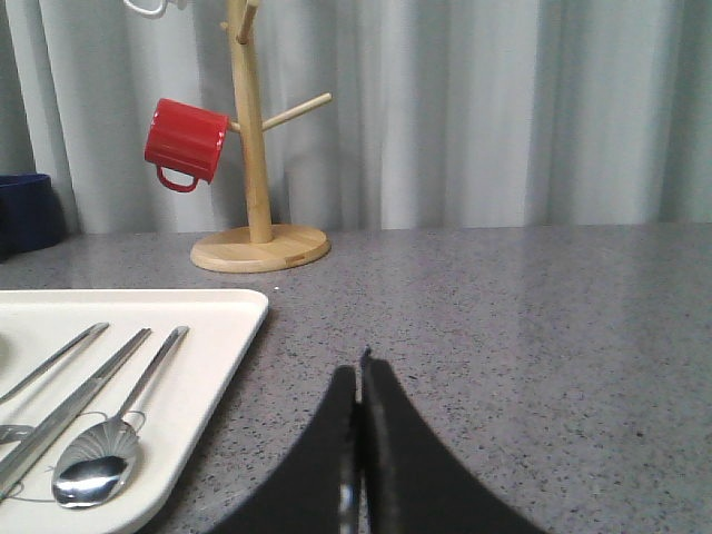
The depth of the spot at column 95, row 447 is 26.9 centimeters.
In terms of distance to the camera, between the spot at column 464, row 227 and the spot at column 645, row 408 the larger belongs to the spot at column 464, row 227.
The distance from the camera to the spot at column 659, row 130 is 62.4 centimeters.
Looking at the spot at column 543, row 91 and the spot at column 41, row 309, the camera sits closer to the spot at column 41, row 309.
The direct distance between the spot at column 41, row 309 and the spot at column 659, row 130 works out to 65.4 centimeters.
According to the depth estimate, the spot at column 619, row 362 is 35.3 centimeters from the camera.
